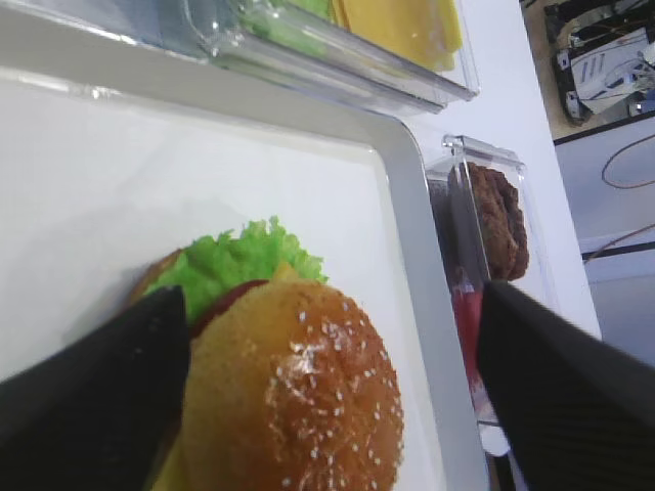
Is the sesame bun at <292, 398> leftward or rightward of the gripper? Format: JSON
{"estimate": "left"}
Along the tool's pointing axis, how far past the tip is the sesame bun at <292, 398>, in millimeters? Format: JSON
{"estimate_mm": 6}
